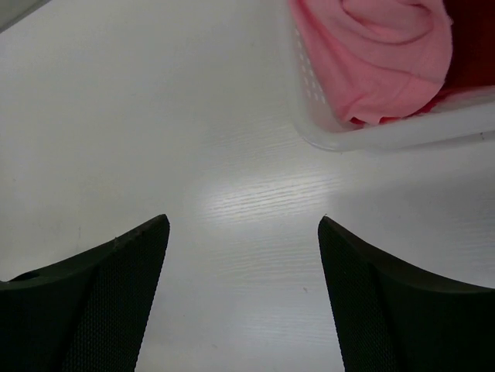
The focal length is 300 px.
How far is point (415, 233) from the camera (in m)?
0.294
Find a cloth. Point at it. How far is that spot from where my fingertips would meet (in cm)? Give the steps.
Where the fingertips would meet: at (242, 222), depth ≈ 14.9 cm
Cloth: at (380, 53), depth ≈ 22.5 cm
Forward = object depth - fingertip depth = 22.5 - 14.9 = 7.6 cm
Right of the fingertips ≈ 10.1 cm
Down from the fingertips ≈ -11.6 cm
Straight-line distance = sqrt(forward^2 + right^2 + down^2) = sqrt(7.6^2 + 10.1^2 + (-11.6)^2) = 17.2 cm
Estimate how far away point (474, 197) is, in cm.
27.5
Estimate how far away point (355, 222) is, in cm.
31.6
